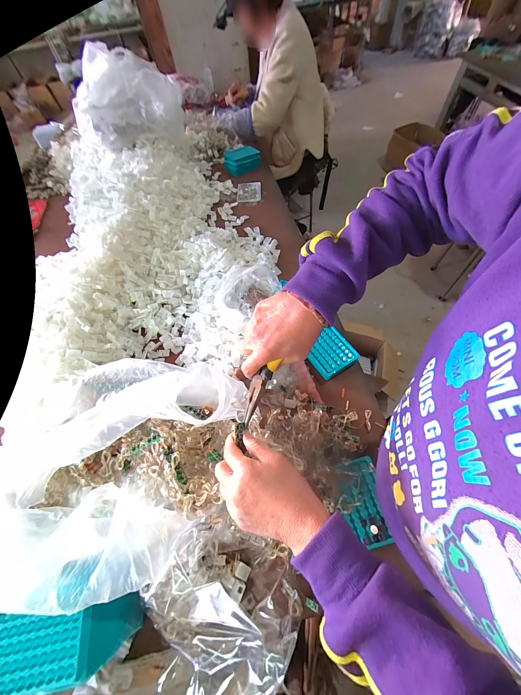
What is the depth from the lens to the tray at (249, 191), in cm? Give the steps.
Edge pixels: (236, 192), (261, 192)
Physical span parallel to the image plane ~ 9.8 cm
Span in the image = 261 - 236 = 25 px
Focal length ~ 260 px
Depth = focal length * physical span / span in the image = 260 * 9.8 / 25 = 101.9 cm
